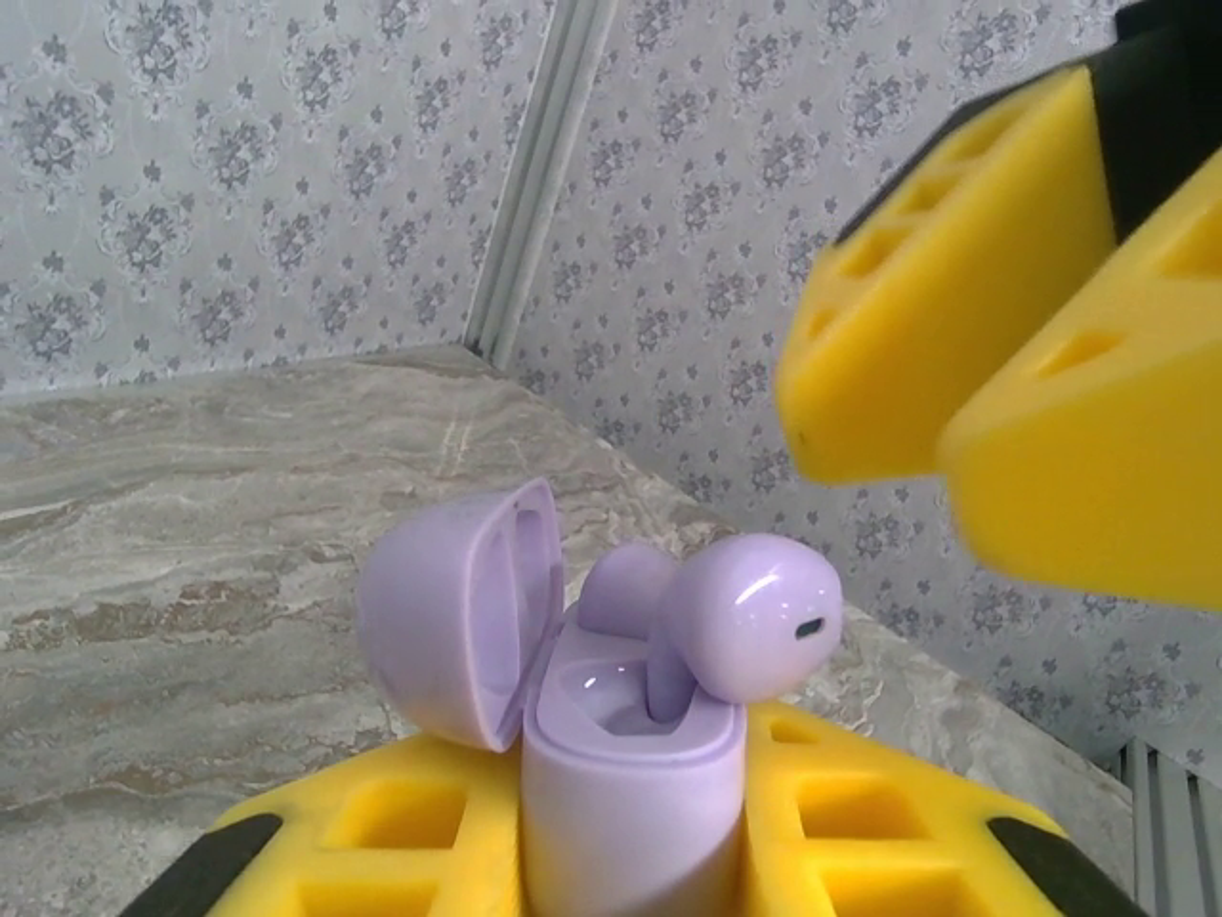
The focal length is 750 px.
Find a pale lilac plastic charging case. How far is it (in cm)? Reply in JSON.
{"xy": [631, 797], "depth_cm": 5.9}
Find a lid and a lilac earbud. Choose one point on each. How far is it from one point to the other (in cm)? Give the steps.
Lid: pixel (461, 587), depth ≈ 6.2 cm
Lilac earbud: pixel (749, 619), depth ≈ 6.6 cm
Difference in the image plane ≈ 2.5 cm
Depth difference = 6.6 − 6.2 = 0.4 cm
Straight-line distance = √(difference in the image plane² + depth difference²) = √(2.5² + 0.4²) = 2.5 cm
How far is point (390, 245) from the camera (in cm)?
71.0
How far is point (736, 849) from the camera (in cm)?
6.3
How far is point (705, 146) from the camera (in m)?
0.70
